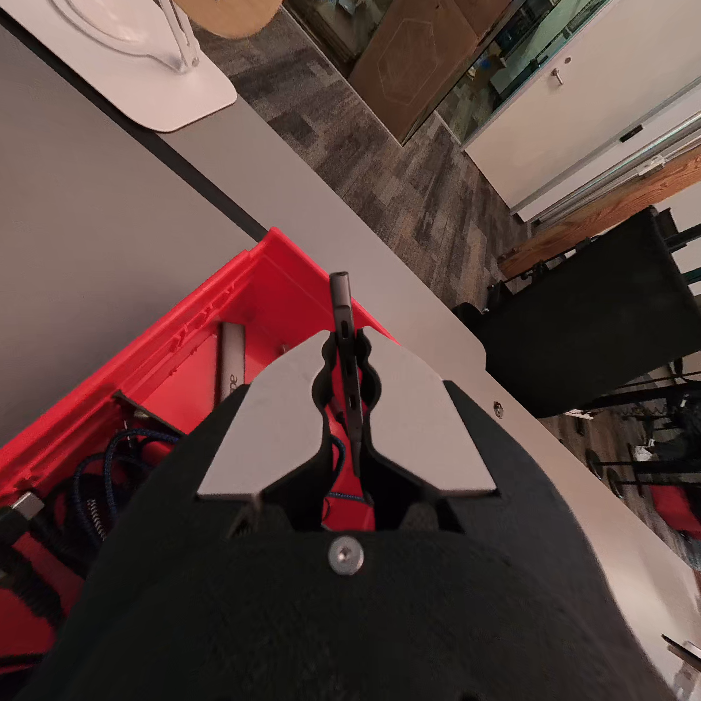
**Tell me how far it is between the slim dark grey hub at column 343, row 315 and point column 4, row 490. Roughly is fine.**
roughly 154 mm

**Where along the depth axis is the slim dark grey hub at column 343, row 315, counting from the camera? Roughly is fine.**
Close to 131 mm.

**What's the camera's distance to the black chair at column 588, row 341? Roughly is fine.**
It's 681 mm away.

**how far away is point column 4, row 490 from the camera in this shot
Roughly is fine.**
Point column 4, row 490 sits about 118 mm away.

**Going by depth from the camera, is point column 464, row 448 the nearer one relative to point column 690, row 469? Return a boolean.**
true

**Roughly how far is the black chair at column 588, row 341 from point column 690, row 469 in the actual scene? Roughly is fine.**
approx 3246 mm

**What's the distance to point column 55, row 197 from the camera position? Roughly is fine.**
228 mm.

